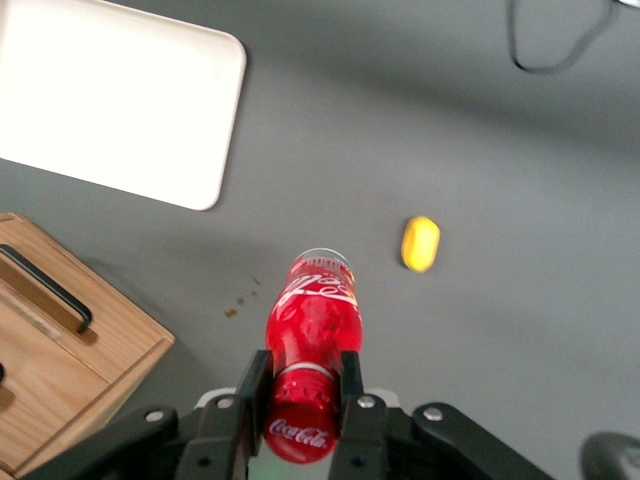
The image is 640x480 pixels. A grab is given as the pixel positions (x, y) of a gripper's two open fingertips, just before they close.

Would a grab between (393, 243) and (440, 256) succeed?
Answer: Yes

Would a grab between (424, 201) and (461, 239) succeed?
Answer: No

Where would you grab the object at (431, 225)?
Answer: [[398, 239], [438, 245]]

